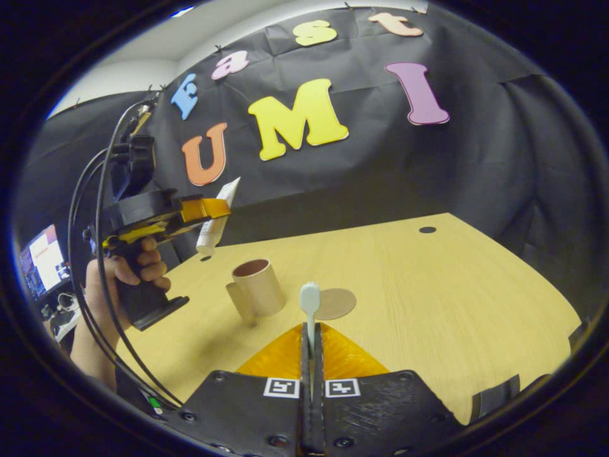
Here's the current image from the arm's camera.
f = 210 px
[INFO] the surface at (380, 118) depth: 588 mm
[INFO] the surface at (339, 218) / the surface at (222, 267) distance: 500 mm
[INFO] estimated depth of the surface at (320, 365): 85 mm
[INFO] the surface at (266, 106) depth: 736 mm
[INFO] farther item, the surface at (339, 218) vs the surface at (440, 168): The surface at (339, 218)
